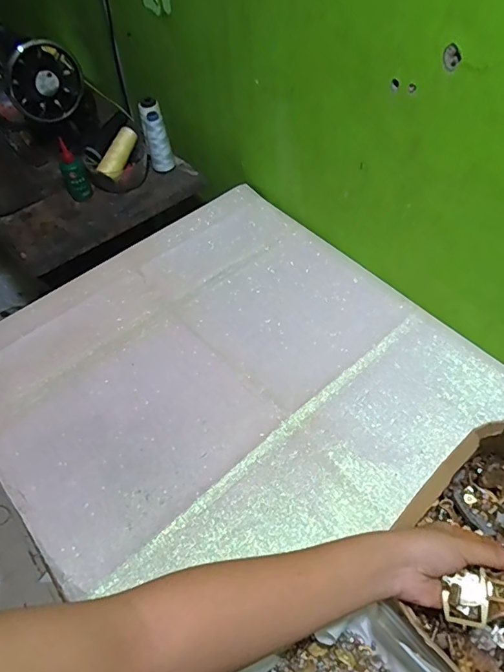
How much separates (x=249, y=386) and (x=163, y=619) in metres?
0.37

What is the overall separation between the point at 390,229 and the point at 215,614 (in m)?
0.55

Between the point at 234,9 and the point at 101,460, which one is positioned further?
the point at 234,9

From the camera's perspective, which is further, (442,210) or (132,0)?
(132,0)

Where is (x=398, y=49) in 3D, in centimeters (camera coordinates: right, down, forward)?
(16.3, -31.9, 51.5)

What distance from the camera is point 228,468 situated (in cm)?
57.9

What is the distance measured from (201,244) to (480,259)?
44.3 centimetres

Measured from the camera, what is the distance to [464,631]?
41.7 cm

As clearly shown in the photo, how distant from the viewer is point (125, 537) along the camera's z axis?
539mm

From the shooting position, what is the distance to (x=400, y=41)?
1.665 ft

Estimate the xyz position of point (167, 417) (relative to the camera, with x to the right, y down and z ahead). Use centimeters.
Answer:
(-11.6, 11.1, 62.9)

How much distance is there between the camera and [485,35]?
0.43 m

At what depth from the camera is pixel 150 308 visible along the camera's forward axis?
2.458 ft

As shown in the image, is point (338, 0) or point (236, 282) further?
point (236, 282)

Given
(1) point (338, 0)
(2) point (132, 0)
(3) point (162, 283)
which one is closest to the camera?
(1) point (338, 0)

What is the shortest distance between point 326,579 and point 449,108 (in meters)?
0.49

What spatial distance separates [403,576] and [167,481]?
30.4 cm

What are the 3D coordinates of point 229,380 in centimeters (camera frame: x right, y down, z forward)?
(-3.2, 6.4, 65.7)

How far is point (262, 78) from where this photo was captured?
732 mm

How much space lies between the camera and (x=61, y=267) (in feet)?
2.79

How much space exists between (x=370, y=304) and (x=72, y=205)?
62.4 centimetres

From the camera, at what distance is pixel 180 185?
954 mm

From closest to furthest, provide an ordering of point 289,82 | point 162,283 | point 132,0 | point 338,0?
point 338,0
point 289,82
point 162,283
point 132,0
